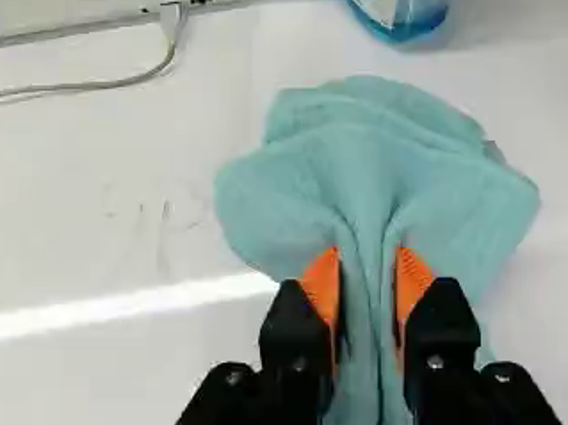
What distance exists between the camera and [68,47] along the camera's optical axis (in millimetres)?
353

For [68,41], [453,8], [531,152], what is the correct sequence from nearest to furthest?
[531,152] → [453,8] → [68,41]

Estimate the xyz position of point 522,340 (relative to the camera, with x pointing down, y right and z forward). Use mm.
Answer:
(81, 148, 247)

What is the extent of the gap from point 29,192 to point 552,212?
0.357 meters

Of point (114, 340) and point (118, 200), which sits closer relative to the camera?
point (114, 340)

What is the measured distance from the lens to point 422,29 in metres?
0.300

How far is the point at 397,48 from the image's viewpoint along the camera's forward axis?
1.034 ft

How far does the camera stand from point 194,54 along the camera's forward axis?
337 mm

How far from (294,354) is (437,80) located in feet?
0.826

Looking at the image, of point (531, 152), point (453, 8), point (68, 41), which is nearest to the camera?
point (531, 152)

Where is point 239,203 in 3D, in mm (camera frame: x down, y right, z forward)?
(-4, -20, 205)

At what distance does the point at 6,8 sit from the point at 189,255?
244 millimetres

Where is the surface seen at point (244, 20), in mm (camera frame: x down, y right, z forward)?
(-152, -30, 340)

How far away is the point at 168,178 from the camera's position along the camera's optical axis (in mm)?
312

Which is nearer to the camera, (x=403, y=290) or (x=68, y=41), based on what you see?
(x=403, y=290)

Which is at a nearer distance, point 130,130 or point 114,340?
point 114,340

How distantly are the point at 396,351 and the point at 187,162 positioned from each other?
0.211 meters

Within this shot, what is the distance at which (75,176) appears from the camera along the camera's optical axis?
12.68 inches

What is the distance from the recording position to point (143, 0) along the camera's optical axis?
34.1 centimetres

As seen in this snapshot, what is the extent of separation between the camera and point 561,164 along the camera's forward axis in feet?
0.892

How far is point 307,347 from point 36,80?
32.1 cm

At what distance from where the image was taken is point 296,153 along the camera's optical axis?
20.2cm

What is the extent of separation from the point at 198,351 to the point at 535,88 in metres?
0.298
